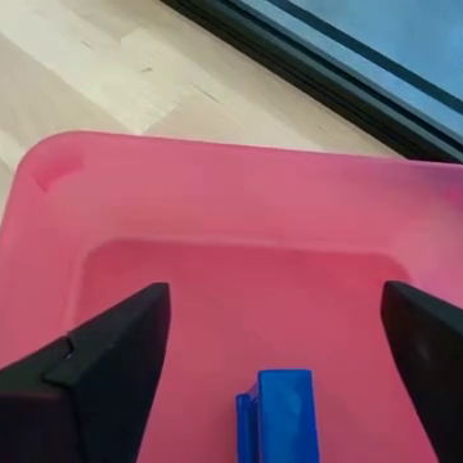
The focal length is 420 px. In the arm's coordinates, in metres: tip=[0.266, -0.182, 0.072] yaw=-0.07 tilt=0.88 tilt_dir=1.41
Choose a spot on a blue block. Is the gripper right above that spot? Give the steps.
Blue block: pixel (274, 409)
Where the gripper would land: (243, 368)
Gap right in the image ≈ 0.001 m
Gap up in the image ≈ -0.024 m
Image right, in the arm's axes = (cos(yaw), sin(yaw)) = (cos(-0.07), sin(-0.07)) = (0.998, -0.070)
Image up, in the arm's axes = (-sin(yaw), cos(yaw)) = (0.070, 0.998)
Move = gap right · image right + gap up · image up = 0.001 · (0.998, -0.070) + (-0.024) · (0.070, 0.998) = (-0.001, -0.024) m
New position = tip + move = (0.266, -0.182) + (-0.001, -0.024) = (0.265, -0.206) m
Length of the move = √((-0.001)² + (-0.024)²) = 0.024 m
Lined up (within 0.02 m)? 0.024 ≥ 0.02, so no
